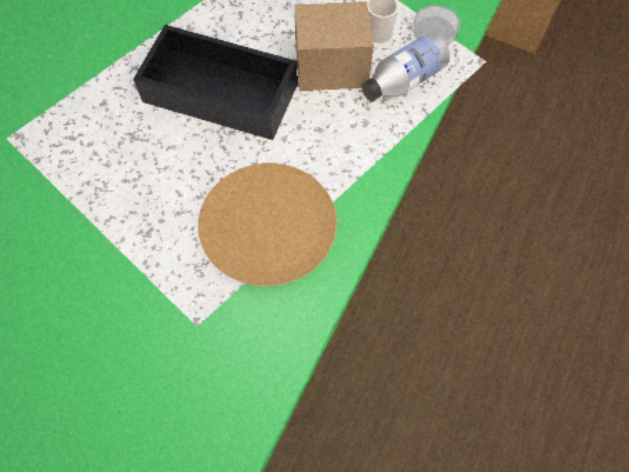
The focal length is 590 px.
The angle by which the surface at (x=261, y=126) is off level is 90 degrees.
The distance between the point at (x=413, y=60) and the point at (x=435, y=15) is 16 centimetres.
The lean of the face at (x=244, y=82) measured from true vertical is 90 degrees.
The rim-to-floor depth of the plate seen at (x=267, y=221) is 1 centimetre.
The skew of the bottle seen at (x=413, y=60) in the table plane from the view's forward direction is 53 degrees.
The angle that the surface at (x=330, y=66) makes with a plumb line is 0 degrees.
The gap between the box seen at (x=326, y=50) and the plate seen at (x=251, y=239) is 14 centimetres.
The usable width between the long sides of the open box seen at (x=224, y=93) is 9 centimetres.
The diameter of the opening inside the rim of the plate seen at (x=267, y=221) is 18 centimetres.
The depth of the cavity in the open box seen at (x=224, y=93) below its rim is 4 centimetres.
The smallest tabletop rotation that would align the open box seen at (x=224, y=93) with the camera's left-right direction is 19 degrees.
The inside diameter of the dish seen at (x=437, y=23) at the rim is 7 centimetres.
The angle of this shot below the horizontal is 63 degrees.
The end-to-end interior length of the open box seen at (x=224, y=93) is 19 centimetres.
